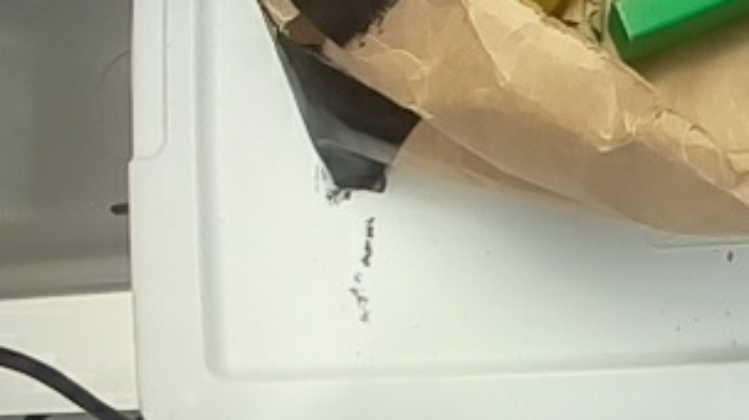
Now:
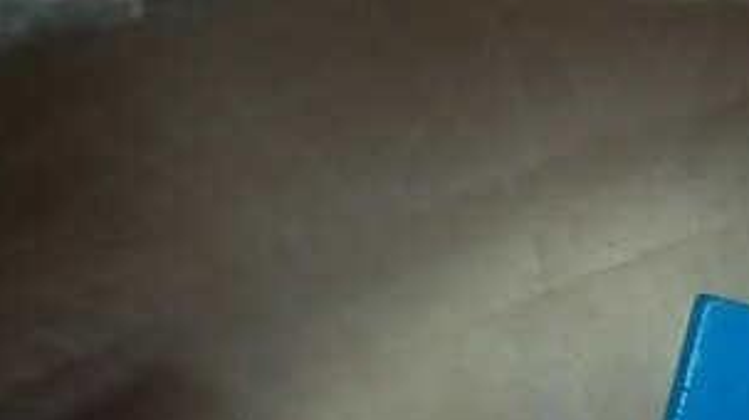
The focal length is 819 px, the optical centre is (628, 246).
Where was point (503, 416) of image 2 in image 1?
out of view
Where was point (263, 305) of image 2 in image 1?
out of view
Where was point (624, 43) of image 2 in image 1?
out of view
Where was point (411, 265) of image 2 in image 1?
out of view
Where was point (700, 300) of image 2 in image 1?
out of view
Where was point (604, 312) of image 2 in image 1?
out of view
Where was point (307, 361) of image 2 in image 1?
out of view
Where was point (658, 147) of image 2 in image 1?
out of view
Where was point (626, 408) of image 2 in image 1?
out of view
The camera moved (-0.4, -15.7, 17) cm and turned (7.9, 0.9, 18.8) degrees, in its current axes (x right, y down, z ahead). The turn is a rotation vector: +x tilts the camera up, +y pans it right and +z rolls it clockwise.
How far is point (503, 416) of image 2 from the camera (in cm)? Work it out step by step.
Match in image 1: out of view, so can't triangulate
Depth ≈ 14.4 cm
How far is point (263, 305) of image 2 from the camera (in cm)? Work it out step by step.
Match in image 1: out of view, so can't triangulate
Depth ≈ 14.2 cm
